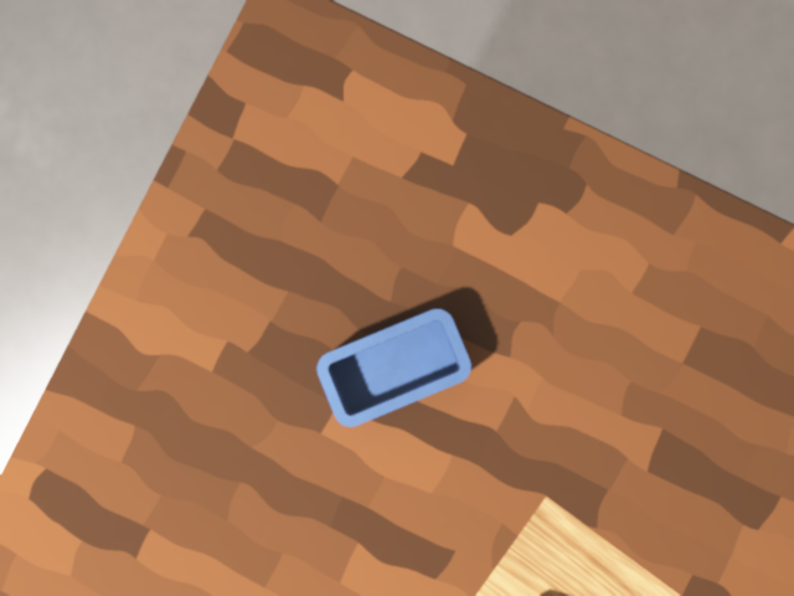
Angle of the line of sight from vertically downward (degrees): 3
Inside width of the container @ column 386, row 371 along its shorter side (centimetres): 4.4
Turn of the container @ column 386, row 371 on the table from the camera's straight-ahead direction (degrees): 66
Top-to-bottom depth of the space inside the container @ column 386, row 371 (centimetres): 2.9
